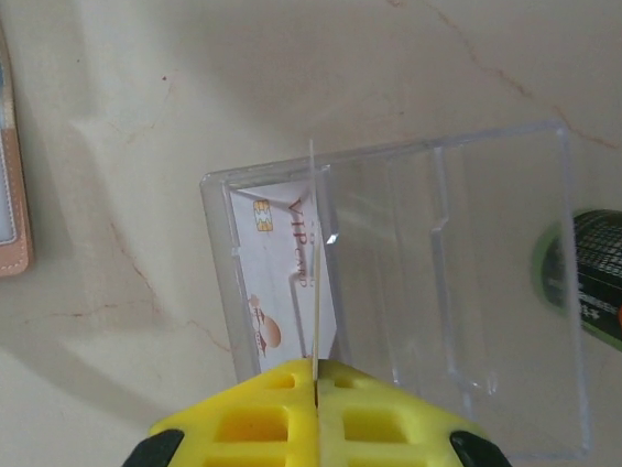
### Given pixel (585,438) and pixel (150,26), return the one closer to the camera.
Pixel (150,26).

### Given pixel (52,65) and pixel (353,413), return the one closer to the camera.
Pixel (353,413).

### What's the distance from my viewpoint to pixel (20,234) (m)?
Around 0.174 m.

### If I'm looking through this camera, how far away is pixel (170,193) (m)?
Around 0.182 m.

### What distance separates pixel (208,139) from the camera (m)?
Around 0.179 m.

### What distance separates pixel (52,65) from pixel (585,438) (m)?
Around 0.285 m.

